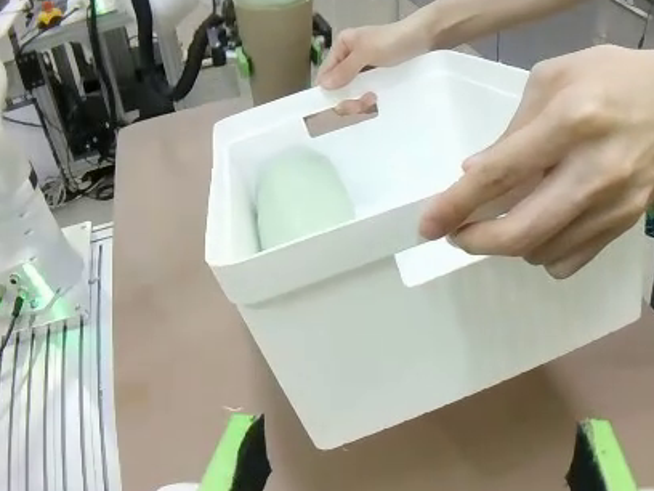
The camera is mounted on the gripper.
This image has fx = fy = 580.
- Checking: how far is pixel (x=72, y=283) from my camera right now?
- 91.6 cm
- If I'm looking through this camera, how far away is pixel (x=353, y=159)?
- 60.5 cm
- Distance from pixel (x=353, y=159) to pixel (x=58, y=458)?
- 55.4 cm
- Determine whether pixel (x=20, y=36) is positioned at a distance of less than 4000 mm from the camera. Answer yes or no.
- yes
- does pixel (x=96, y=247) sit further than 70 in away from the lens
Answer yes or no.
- no
